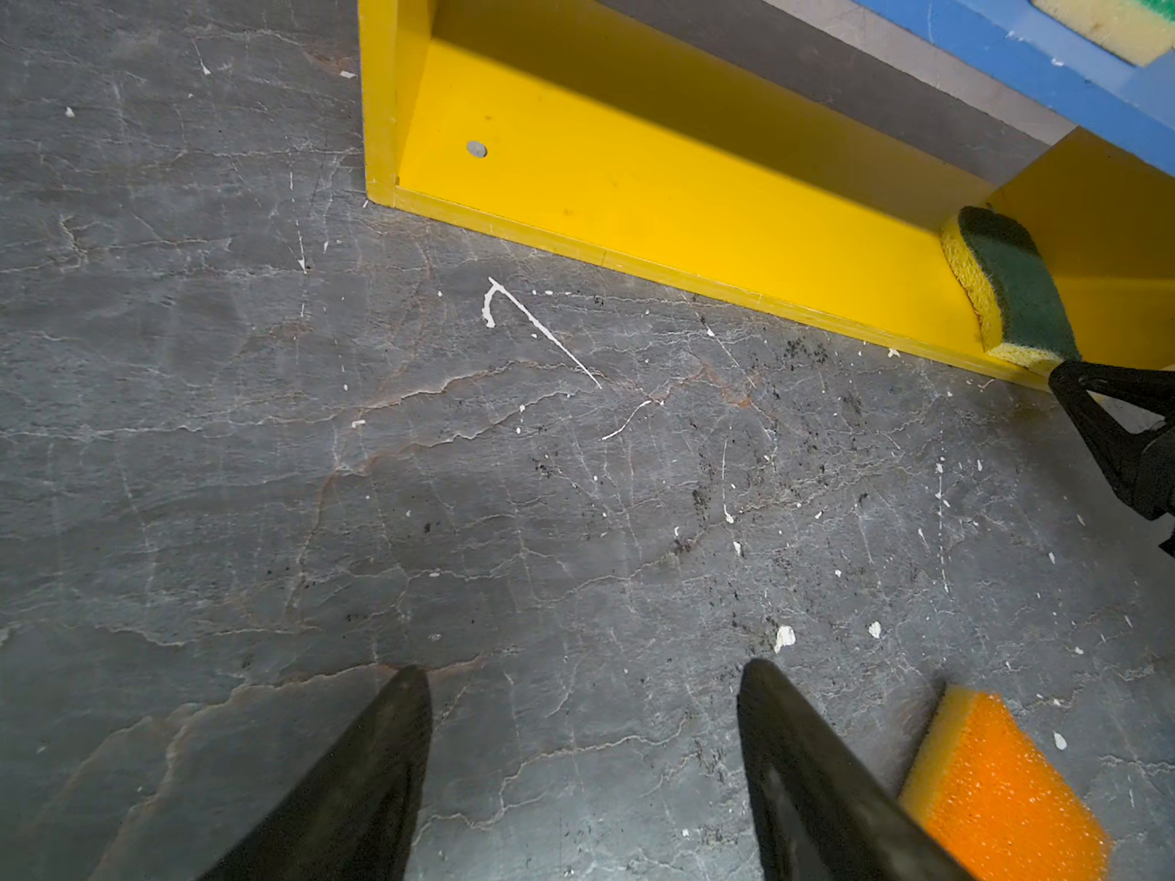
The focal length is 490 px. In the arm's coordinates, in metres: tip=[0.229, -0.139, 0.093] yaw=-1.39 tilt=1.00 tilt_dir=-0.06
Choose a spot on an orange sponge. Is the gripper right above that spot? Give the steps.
Orange sponge: pixel (987, 794)
Spot straight below the gripper: (497, 703)
Error right in the picture ≈ 0.187 m
Error up in the picture ≈ -0.031 m
Picture right, in the arm's axes = (cos(yaw), sin(yaw)) = (cos(-1.39), sin(-1.39)) = (0.180, -0.984)
Picture up, in the arm's axes = (-sin(yaw), cos(yaw)) = (0.984, 0.180)
Move = error right × picture right + error up × picture up = 0.187 × (0.180, -0.984) + (-0.031) × (0.984, 0.180) = (0.003, -0.190) m
New position = tip + move = (0.229, -0.139) + (0.003, -0.190) = (0.232, -0.329) m
Distance to move = √(0.003² + (-0.190)²) = 0.190 m
Lined up (within 0.02 m)? 0.190 ≥ 0.02, so no
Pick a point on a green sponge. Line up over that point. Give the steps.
Green sponge: pixel (992, 252)
Spot straight below the gripper: (497, 703)
Error right in the picture ≈ 0.319 m
Error up in the picture ≈ 0.254 m
Picture right, in the arm's axes = (cos(yaw), sin(yaw)) = (cos(-1.39), sin(-1.39)) = (0.180, -0.984)
Picture up, in the arm's axes = (-sin(yaw), cos(yaw)) = (0.984, 0.180)
Move = error right × picture right + error up × picture up = 0.319 × (0.180, -0.984) + 0.254 × (0.984, 0.180) = (0.307, -0.268) m
New position = tip + move = (0.229, -0.139) + (0.307, -0.268) = (0.536, -0.407) m
Distance to move = √(0.307² + (-0.268)²) = 0.408 m
Lined up to begin with (within 0.02 m)? 0.408 ≥ 0.02, so no
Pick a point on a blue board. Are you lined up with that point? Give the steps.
Blue board: pixel (1148, 108)
Spot straight below the gripper: (497, 703)
Error right in the picture ≈ 0.205 m
Error up in the picture ≈ 0.182 m
Picture right, in the arm's axes = (cos(yaw), sin(yaw)) = (cos(-1.39), sin(-1.39)) = (0.180, -0.984)
Picture up, in the arm's axes = (-sin(yaw), cos(yaw)) = (0.984, 0.180)
Move = error right × picture right + error up × picture up = 0.205 × (0.180, -0.984) + 0.182 × (0.984, 0.180) = (0.216, -0.169) m
New position = tip + move = (0.229, -0.139) + (0.216, -0.169) = (0.445, -0.308) m
Distance to move = √(0.216² + (-0.169)²) = 0.274 m
Lined up (within 0.02 m)? 0.274 ≥ 0.02, so no
